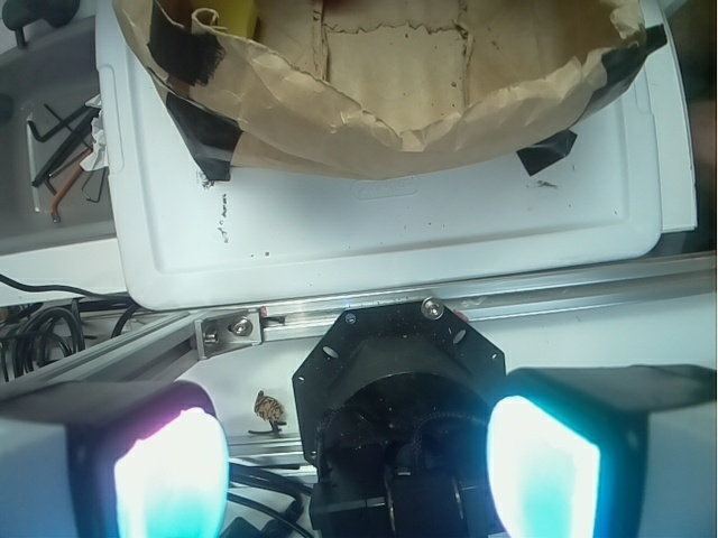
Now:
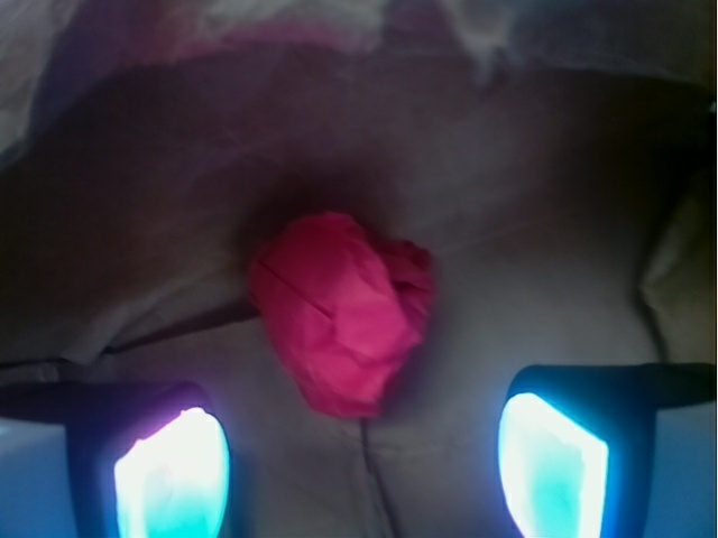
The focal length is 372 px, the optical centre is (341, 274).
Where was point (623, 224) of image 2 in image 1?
out of view
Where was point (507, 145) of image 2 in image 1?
out of view
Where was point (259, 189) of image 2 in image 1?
out of view
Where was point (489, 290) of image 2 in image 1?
out of view
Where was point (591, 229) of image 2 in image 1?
out of view
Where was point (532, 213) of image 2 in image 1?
out of view
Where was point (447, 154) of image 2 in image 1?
out of view
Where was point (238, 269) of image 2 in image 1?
out of view
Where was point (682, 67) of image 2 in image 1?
out of view
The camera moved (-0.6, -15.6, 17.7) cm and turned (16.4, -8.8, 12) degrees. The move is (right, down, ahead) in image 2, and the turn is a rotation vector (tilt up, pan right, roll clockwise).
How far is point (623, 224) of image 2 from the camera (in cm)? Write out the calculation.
Same point in image 1: out of view, so can't triangulate
Depth by eye ≈ 11.9 cm
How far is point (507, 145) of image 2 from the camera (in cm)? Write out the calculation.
Same point in image 1: out of view, so can't triangulate
Depth by eye ≈ 11.1 cm
